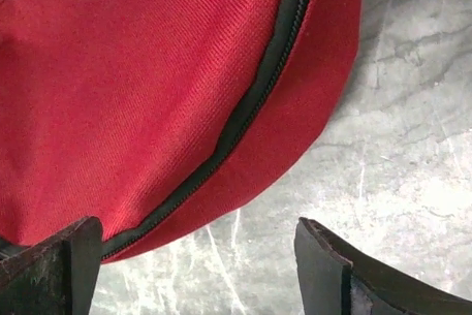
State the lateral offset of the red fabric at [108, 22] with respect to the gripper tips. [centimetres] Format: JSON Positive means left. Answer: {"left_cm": 5}
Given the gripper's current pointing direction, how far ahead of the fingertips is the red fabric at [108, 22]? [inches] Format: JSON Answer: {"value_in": 5}
